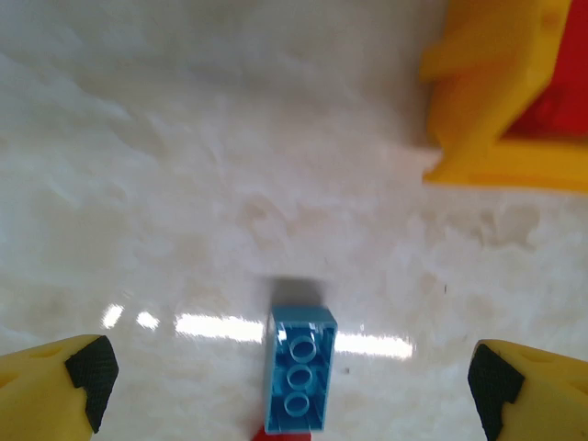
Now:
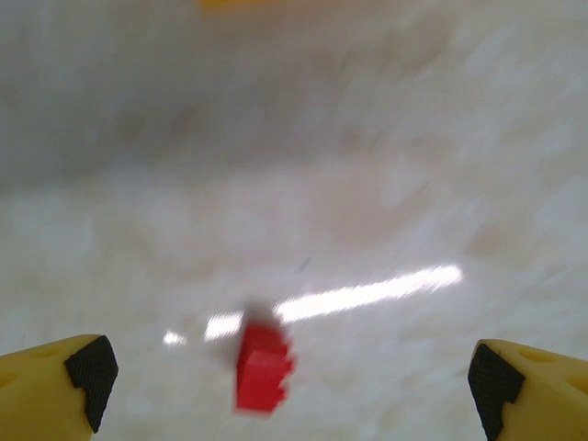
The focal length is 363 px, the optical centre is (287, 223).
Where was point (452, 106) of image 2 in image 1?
[513, 282]
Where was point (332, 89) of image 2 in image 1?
[428, 238]
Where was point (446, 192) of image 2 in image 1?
hidden
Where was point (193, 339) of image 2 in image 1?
[227, 404]
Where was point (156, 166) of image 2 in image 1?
[261, 252]
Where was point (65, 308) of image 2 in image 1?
[127, 344]
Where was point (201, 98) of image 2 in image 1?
[323, 210]
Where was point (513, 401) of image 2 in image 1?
on the gripper
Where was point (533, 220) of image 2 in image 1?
hidden
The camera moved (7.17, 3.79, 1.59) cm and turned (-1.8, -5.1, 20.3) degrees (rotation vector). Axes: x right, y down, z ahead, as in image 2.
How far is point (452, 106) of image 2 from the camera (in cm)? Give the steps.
Same point in image 1: (513, 282)
Lens distortion: small
With the camera's turn undone = (513, 282) rotated by (1.8, 5.1, -20.3) degrees = (565, 181)
Parallax in x = 565 − 452 = 113 px
Pixels from centre = 565 − 287 = 278 px
Depth = (focal length × move right − pixels from centre × move ahead) ÷ parallax = (363 × 7.17 − 278 × 1.59) ÷ 113 = (2602.71 − 442.02) ÷ 113 = 2160.69 ÷ 113 = 19.1 cm
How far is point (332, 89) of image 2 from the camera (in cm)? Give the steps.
Same point in image 1: (428, 238)
Lens distortion: small
With the camera's turn undone = (428, 238) rotated by (1.8, 5.1, -20.3) degrees = (460, 169)
Parallax in x = 460 − 332 = 128 px
Pixels from centre = 460 − 287 = 173 px
Depth = (focal length × move right − pixels from centre × move ahead) ÷ parallax = (363 × 7.17 − 173 × 1.59) ÷ 128 = (2602.71 − 275.07) ÷ 128 = 2327.64 ÷ 128 = 18.2 cm
